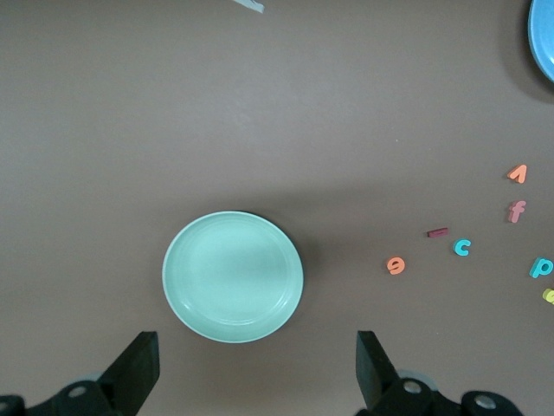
In which lateral direction, left or right, does the green plate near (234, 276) sit relative to the gripper? Answer in a sentence.
Answer: I'm going with left.
Tell me whether the jaws would still fall short of the green plate once pushed 100 mm along their axis.
Answer: Yes
